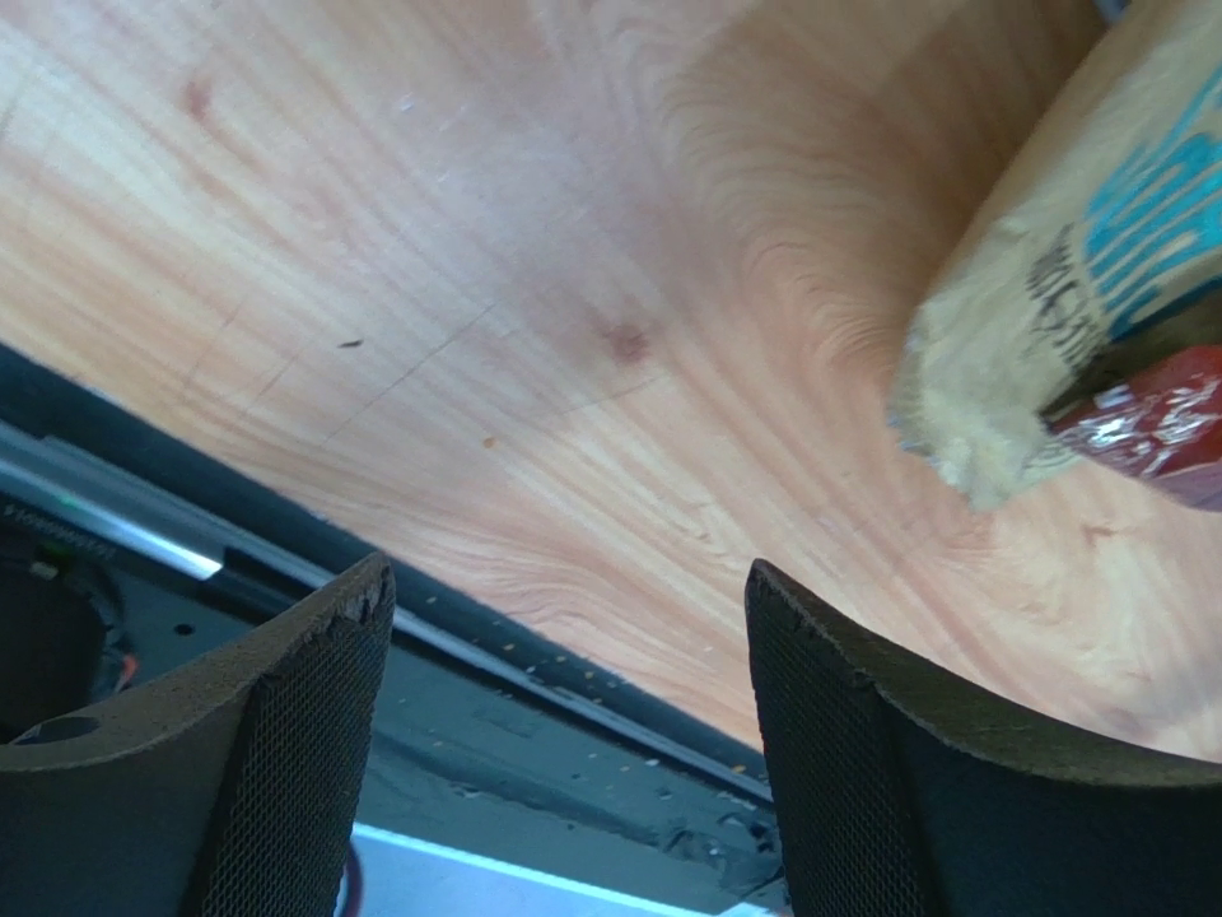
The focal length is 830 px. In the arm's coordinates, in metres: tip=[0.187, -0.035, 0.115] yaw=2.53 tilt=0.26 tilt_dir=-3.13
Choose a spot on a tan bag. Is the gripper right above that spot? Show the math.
Tan bag: pixel (1185, 182)
Spot straight below the gripper: (487, 275)
Gap right in the picture ≈ 0.177 m
Gap up in the picture ≈ 0.029 m
Picture right, in the arm's axes = (cos(yaw), sin(yaw)) = (cos(2.53), sin(2.53)) = (-0.819, 0.574)
Picture up, in the arm's axes = (-sin(yaw), cos(yaw)) = (-0.574, -0.819)
Move = gap right × picture right + gap up × picture up = 0.177 × (-0.819, 0.574) + 0.029 × (-0.574, -0.819) = (-0.162, 0.078) m
Target = tip + move = (0.187, -0.035) + (-0.162, 0.078) = (0.025, 0.043) m
Distance to move = √((-0.162)² + 0.078²) = 0.180 m
Lined up (within 0.02 m)? 0.180 ≥ 0.02, so no
